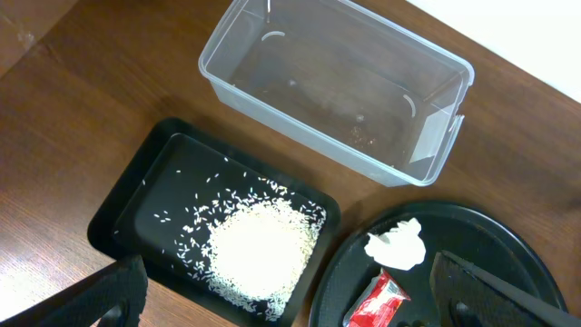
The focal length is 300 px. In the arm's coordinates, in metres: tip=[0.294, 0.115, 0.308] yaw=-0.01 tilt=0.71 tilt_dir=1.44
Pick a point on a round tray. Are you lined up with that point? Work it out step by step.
Round tray: at (460, 231)
Spot straight below the gripper: (267, 245)
Offset right in the picture: about 0.284 m
Offset up in the picture: about 0.022 m
Picture right, in the arm's axes = (cos(yaw), sin(yaw)) = (cos(-0.01), sin(-0.01)) = (1.000, -0.010)
Picture up, in the arm's axes = (-sin(yaw), cos(yaw)) = (0.010, 1.000)
Move = offset right * picture right + offset up * picture up = 0.284 * (1.000, -0.010) + 0.022 * (0.010, 1.000) = (0.284, 0.019) m
Goal = tip + move = (0.294, 0.115) + (0.284, 0.019) = (0.578, 0.134) m
Distance to move = sqrt(0.284^2 + 0.019^2) = 0.285 m
Lined up (within 0.02 m)? 0.285 >= 0.02, so no
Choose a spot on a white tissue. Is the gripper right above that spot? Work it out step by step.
White tissue: at (396, 249)
Spot straight below the gripper: (267, 245)
Offset right in the picture: about 0.165 m
Offset up in the picture: about -0.003 m
Picture right, in the arm's axes = (cos(yaw), sin(yaw)) = (cos(-0.01), sin(-0.01)) = (1.000, -0.010)
Picture up, in the arm's axes = (-sin(yaw), cos(yaw)) = (0.010, 1.000)
Move = offset right * picture right + offset up * picture up = 0.165 * (1.000, -0.010) + (-0.003) * (0.010, 1.000) = (0.165, -0.005) m
Goal = tip + move = (0.294, 0.115) + (0.165, -0.005) = (0.459, 0.110) m
Distance to move = sqrt(0.165^2 + (-0.005)^2) = 0.165 m
Lined up (within 0.02 m)? 0.165 >= 0.02, so no
